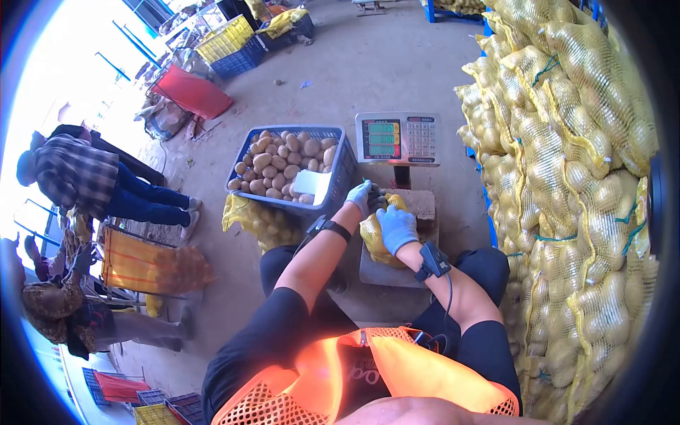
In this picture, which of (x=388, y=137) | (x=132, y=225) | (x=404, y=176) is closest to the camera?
(x=388, y=137)

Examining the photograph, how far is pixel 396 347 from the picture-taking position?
0.265m

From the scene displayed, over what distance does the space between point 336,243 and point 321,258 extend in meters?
0.051

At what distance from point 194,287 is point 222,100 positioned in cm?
153.6

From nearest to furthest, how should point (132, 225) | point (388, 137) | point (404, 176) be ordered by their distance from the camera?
point (388, 137) → point (404, 176) → point (132, 225)

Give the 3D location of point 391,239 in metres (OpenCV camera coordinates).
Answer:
(0.130, 0.076, 0.472)

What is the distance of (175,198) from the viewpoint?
1202mm

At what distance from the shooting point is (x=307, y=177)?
82.0 centimetres

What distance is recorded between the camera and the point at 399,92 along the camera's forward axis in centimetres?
114.6

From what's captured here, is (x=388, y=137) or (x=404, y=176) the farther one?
(x=404, y=176)

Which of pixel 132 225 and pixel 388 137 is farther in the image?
pixel 132 225

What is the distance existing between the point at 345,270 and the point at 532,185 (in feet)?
2.482

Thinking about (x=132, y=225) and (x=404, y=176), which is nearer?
(x=404, y=176)

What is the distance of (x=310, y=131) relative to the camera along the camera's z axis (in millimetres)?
886

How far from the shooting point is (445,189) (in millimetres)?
874

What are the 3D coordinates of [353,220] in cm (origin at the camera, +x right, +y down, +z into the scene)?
(5.0, 3.7, 52.1)

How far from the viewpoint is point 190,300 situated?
3.542 feet

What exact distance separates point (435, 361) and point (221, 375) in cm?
26.8

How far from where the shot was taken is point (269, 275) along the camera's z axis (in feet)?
1.643

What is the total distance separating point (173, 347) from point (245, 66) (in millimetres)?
2509

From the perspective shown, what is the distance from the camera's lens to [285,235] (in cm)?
98.8

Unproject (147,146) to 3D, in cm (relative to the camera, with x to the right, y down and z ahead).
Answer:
(-265.5, -85.1, 219.7)

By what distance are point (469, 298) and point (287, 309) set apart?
327 mm
